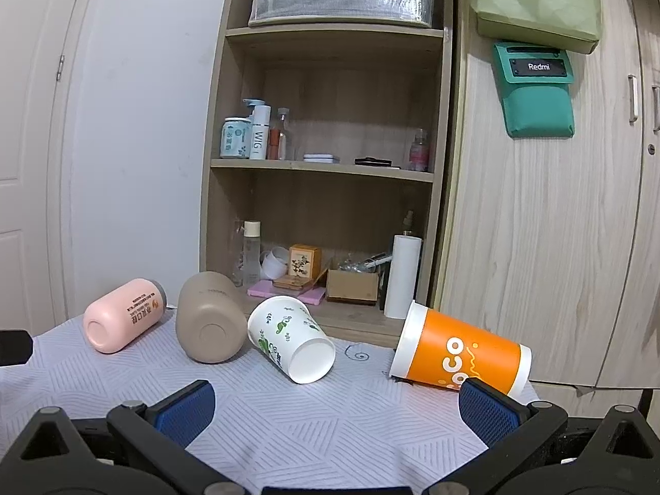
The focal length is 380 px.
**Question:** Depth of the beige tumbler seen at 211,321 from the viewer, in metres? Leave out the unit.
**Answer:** 0.355

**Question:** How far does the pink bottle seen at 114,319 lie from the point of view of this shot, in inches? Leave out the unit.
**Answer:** 13.6

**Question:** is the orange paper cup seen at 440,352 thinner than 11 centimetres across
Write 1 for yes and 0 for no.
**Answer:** 1

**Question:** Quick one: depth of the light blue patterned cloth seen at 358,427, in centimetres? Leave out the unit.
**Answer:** 30.2

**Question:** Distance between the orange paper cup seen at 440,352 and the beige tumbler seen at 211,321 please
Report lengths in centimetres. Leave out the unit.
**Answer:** 22.1

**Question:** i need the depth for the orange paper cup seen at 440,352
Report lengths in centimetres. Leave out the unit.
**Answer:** 34.3

